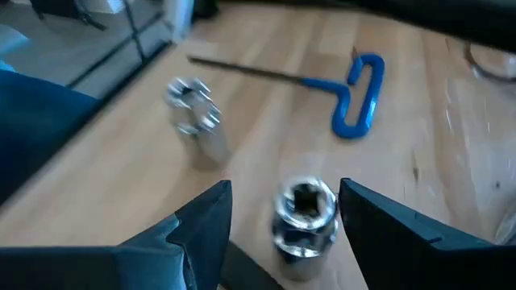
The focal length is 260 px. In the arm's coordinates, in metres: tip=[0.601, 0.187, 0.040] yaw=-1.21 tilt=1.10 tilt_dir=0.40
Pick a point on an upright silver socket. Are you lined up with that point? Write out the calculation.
Upright silver socket: at (302, 211)
Spot straight below the gripper: (289, 195)
Error right in the image ≈ 0.006 m
Error up in the image ≈ -0.004 m
Image right, in the arm's axes = (cos(yaw), sin(yaw)) = (cos(-1.21), sin(-1.21)) = (0.353, -0.936)
Image up, in the arm's axes = (-sin(yaw), cos(yaw)) = (0.936, 0.353)
Move = error right × image right + error up × image up = 0.006 × (0.353, -0.936) + (-0.004) × (0.936, 0.353) = (-0.002, -0.007) m
Goal = tip + move = (0.601, 0.187) + (-0.002, -0.007) = (0.599, 0.180) m
Distance to move = √((-0.002)² + (-0.007)²) = 0.007 m
Lined up (within 0.02 m)? 0.007 < 0.02, so yes
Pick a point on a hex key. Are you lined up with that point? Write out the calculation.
Hex key: at (359, 105)
Spot straight below the gripper: (289, 195)
Error right in the image ≈ 0.061 m
Error up in the image ≈ 0.100 m
Image right, in the arm's axes = (cos(yaw), sin(yaw)) = (cos(-1.21), sin(-1.21)) = (0.353, -0.936)
Image up, in the arm's axes = (-sin(yaw), cos(yaw)) = (0.936, 0.353)
Move = error right × image right + error up × image up = 0.061 × (0.353, -0.936) + 0.100 × (0.936, 0.353) = (0.115, -0.022) m
Goal = tip + move = (0.601, 0.187) + (0.115, -0.022) = (0.716, 0.165) m
Distance to move = √(0.115² + (-0.022)²) = 0.117 m
Lined up (within 0.02 m)? 0.117 ≥ 0.02, so no
